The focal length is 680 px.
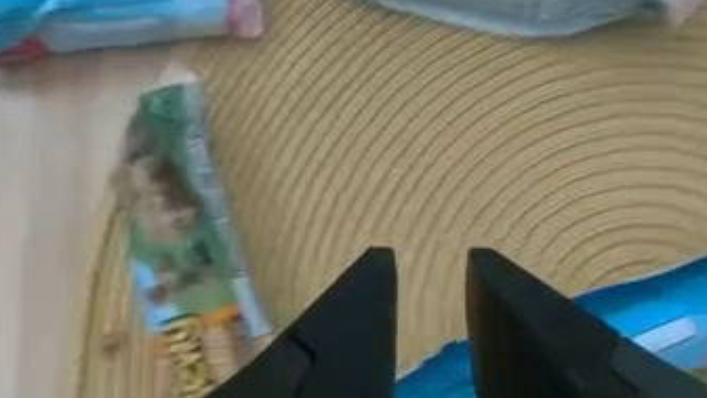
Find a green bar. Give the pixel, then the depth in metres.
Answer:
(182, 226), 0.207 metres

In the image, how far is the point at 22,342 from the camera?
0.772 ft

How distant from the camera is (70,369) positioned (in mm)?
226

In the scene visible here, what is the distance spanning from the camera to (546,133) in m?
0.203

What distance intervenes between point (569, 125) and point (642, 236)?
3.9cm

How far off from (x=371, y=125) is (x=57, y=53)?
0.442 feet

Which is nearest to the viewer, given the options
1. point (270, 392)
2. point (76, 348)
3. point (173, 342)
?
point (270, 392)

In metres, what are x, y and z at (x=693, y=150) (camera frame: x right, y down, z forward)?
(0.097, -0.014, 0.190)

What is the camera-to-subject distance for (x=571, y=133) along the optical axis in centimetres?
20.2

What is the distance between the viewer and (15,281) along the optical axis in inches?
9.58

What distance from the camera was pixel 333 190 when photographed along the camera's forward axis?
21.8 cm

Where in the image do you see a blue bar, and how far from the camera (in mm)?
[703, 304], 154 mm

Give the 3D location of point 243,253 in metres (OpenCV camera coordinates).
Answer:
(-0.035, 0.017, 0.216)

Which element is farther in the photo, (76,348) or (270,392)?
(76,348)

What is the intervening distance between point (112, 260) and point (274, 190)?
62 mm

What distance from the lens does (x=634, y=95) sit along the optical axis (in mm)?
199

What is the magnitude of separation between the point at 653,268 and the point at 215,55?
162 millimetres

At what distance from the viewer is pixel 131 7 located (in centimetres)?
24.1

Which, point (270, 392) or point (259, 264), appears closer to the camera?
point (270, 392)
